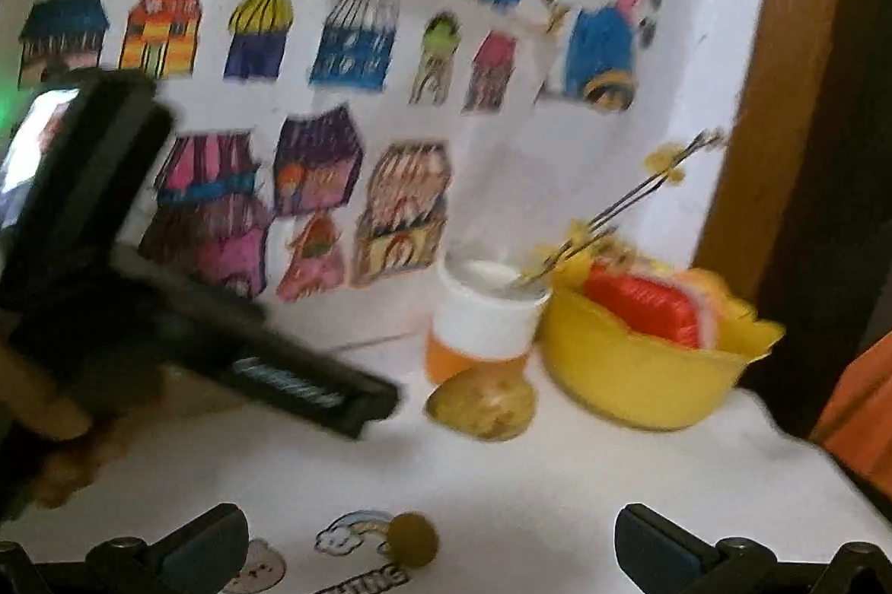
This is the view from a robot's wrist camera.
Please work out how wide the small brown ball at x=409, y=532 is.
1.0 inches
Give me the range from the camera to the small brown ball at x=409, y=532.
11.3 inches
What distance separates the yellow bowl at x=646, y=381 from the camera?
15.6 inches
